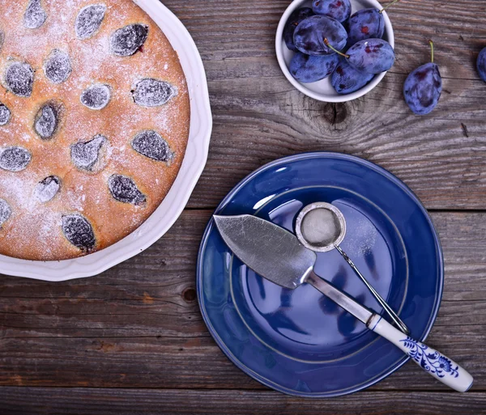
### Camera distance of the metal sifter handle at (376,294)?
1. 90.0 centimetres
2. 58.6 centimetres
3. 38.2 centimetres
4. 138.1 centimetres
2. 58.6 centimetres

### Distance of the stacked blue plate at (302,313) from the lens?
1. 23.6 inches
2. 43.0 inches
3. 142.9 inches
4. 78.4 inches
1. 23.6 inches

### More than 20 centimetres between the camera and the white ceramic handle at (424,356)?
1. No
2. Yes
2. Yes

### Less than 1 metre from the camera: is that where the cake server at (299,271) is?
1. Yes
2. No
1. Yes

